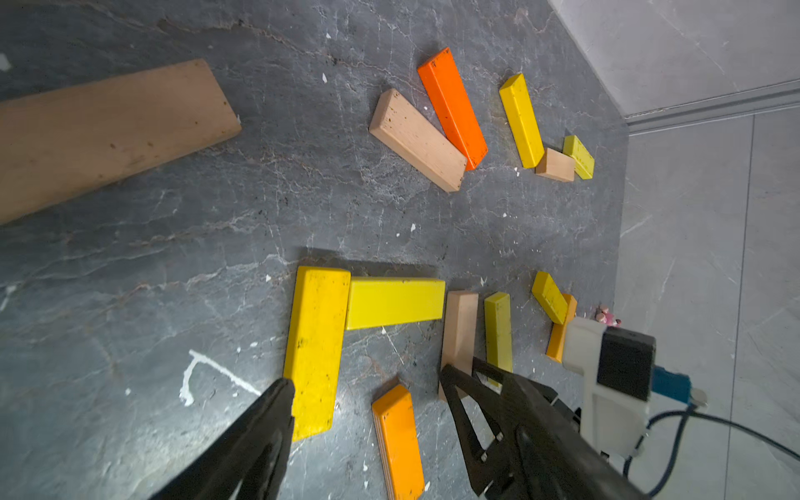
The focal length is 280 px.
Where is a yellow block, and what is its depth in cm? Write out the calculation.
Position in the image: (323, 285)
Edge pixels: (286, 351), (340, 358)
Size in the image = √((340 - 286)² + (358 - 351)²) = 54 px
Actual size ≈ 3.1 cm
Depth = focal length × actual size / size in the image = 280 × 3.1 / 54 = 16.1 cm
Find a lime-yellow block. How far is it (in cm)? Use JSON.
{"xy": [515, 96], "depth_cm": 28.0}
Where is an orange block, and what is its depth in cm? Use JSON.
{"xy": [440, 75], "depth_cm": 21.2}
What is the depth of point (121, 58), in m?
0.114
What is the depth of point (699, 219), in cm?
57.0
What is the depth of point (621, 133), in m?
0.579
